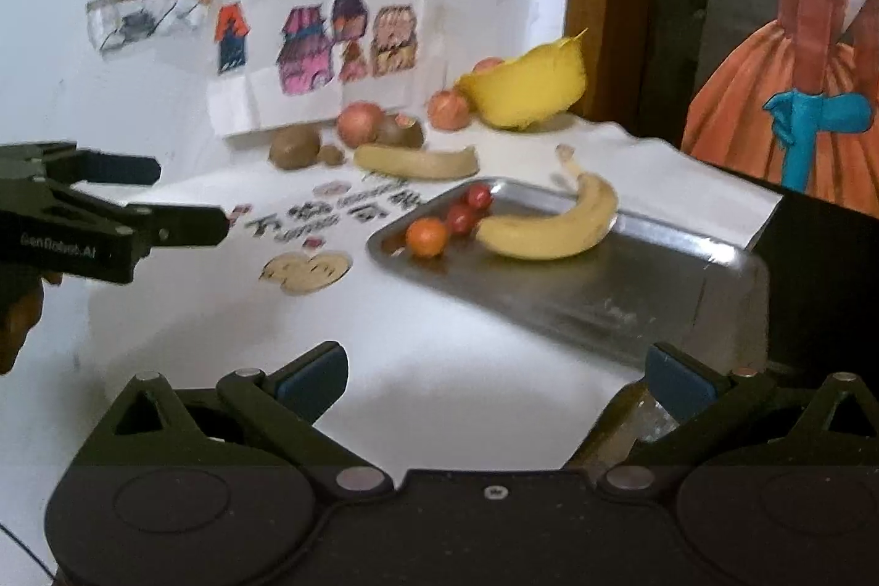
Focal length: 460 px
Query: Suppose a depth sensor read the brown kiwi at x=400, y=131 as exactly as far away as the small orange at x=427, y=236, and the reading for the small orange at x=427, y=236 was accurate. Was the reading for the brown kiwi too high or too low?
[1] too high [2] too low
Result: 2
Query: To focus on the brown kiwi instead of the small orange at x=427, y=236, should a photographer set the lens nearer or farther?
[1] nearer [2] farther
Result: 2
